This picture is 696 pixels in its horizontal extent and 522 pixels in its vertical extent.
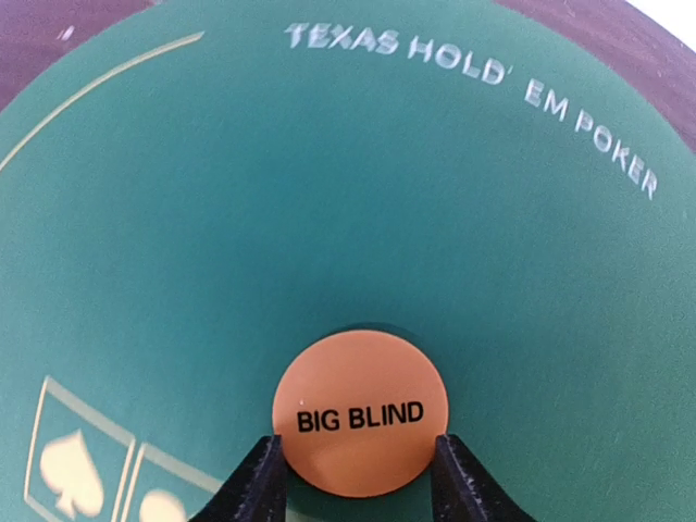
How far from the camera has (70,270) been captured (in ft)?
0.334

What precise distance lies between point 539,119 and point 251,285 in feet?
0.389

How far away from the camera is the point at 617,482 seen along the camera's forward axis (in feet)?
0.307

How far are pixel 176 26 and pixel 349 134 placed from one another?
97 millimetres

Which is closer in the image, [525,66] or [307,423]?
[307,423]

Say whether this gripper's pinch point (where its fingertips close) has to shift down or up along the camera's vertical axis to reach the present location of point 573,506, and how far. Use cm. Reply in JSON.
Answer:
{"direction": "down", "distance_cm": 3.2}

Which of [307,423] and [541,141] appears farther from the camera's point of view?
[541,141]

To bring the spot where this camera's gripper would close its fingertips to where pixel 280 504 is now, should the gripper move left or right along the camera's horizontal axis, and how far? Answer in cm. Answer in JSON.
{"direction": "left", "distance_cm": 2.1}

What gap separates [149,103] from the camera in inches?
4.57

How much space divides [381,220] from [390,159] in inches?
0.82

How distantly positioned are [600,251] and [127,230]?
0.163 metres

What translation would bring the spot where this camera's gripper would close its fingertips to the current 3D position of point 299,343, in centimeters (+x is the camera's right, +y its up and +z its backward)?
(-1.7, 3.1, -0.9)

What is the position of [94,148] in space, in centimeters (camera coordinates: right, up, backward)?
(-9.8, 4.2, -11.2)

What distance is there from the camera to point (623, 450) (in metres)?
0.096

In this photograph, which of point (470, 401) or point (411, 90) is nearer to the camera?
point (470, 401)

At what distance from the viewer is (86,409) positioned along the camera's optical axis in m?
0.093

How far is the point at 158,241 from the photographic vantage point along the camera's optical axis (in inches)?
4.15

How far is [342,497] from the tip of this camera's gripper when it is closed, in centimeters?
1.6

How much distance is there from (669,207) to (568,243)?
66 mm

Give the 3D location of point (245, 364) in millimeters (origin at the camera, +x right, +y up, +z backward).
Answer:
(-31, -30, -99)

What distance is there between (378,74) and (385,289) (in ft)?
0.252

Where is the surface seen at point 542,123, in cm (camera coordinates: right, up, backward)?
(7.2, 5.1, -12.1)

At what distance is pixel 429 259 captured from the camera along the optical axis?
0.108 metres

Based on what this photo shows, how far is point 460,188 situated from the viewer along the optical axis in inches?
4.45

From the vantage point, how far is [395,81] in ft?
0.398
